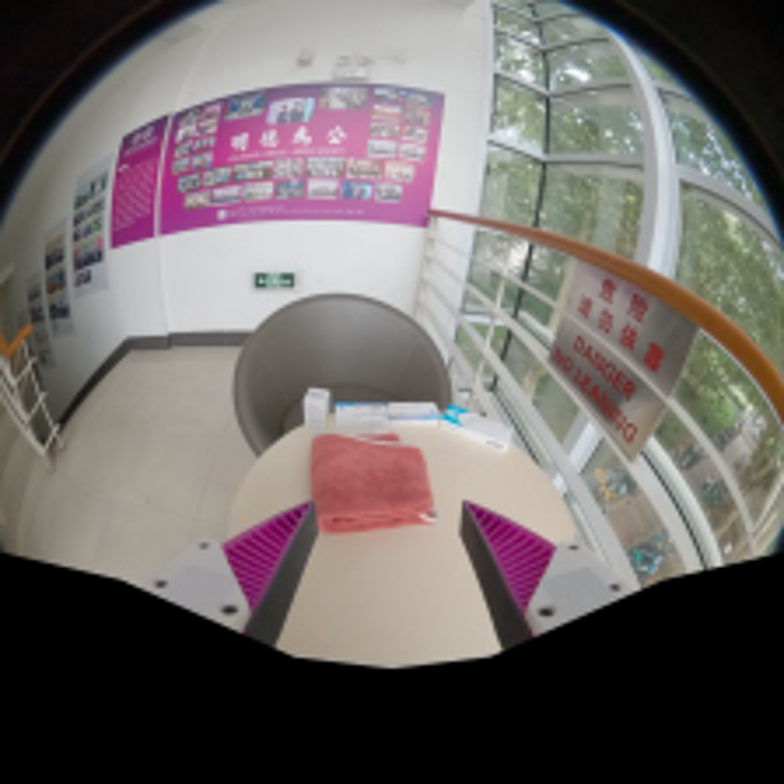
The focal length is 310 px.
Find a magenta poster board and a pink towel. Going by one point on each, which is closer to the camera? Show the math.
Magenta poster board: pixel (299, 152), depth: about 158.1 cm
Pink towel: pixel (369, 484), depth: about 44.9 cm
Comparison: 44.9 < 158.1
Closer: pink towel
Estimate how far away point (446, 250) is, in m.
2.153
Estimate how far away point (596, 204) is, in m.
1.468
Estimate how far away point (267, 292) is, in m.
2.198
